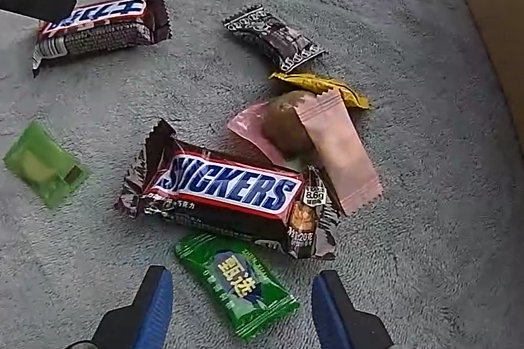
1. Panning which way, right or left, would carry the pink-wrapped brown snack located at <354, 177> out of view before it ever reaches the centre?
A) left
B) right
A) left
2. Should I advise someone starting from the pink-wrapped brown snack located at <354, 177> to search to the left in the image for the green candy packet located at <251, 295>?
A) yes
B) no
A) yes
